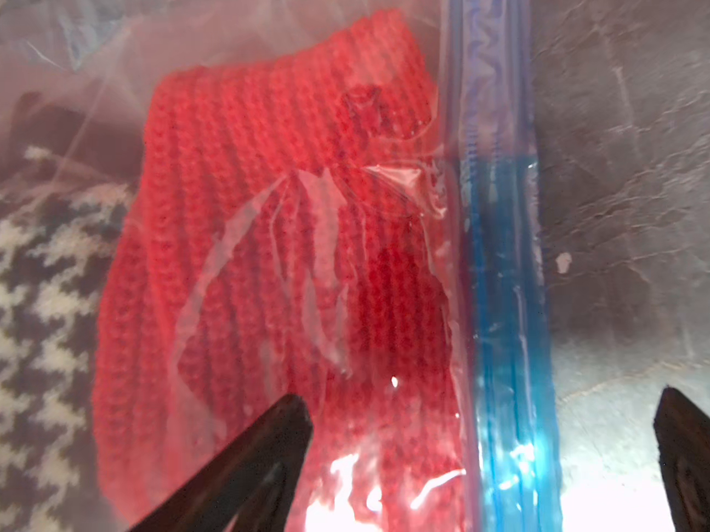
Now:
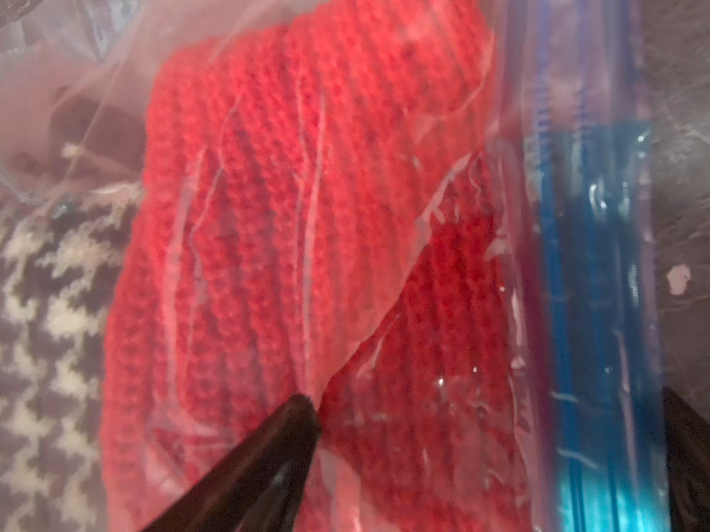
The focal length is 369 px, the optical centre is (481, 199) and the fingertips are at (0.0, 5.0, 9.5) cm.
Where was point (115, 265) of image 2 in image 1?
[105, 255]
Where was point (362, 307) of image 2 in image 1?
[330, 285]
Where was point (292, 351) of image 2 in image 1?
[266, 322]
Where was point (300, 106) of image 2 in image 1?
[280, 128]
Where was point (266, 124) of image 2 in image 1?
[252, 140]
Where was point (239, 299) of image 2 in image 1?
[222, 280]
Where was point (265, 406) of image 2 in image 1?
[242, 369]
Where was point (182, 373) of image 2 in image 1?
[168, 344]
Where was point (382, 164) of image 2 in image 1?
[350, 175]
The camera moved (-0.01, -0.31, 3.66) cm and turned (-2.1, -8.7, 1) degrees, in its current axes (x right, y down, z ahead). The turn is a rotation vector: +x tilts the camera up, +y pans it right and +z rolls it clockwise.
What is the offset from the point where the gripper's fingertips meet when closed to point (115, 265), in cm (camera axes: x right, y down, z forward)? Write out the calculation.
In image 1: (105, 255)
Lens distortion: small
Without the rotation = (105, 255) rotated by (2.1, 8.7, -1) degrees = (207, 240)
Parallax in x = 207 - 115 = 92 px
Pixels from centre = 207 - 481 = -274 px
Depth = (focal length × move right - pixels from centre × move ahead) / parallax = (369 × (-0.01) - (-274) × 3.66) / 92 = (-3.69 - (-1002.84)) / 92 = 999.15 / 92 = 10.9 cm
Right of the camera ≈ -10.9 cm
Down from the camera ≈ 1.8 cm
From the fingertips = (right, down, depth) - fingertips = (-10.9, 1.8, 10.9) - (0.0, 5.0, 9.5) = (-10.9, -3.2, 1.4) cm
If I closed now, would that point be between the fingertips? no
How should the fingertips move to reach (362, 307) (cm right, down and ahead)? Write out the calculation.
In image 1: (330, 285)
Lens distortion: small
Without the rotation = (330, 285) rotated by (2.1, 8.7, -1) degrees = (394, 269)
Parallax in y = 269 - 307 = -38 px
Pixels from centre = 269 - 199 = 70 px
Depth = (focal length × move down - pixels from centre × move ahead) / parallax = (369 × (-0.31) - 70 × 3.66) / (-38) = (-114.39 - 256.2) / (-38) = -370.59 / (-38) = 9.8 cm
Right of the camera ≈ -3.2 cm
Down from the camera ≈ 2.7 cm
From the fingertips = (right, down, depth) - fingertips = (-3.2, 2.7, 9.8) - (0.0, 5.0, 9.5) = (-3.2, -2.3, 0.3) cm
If I closed now, would that point be between the fingertips? no
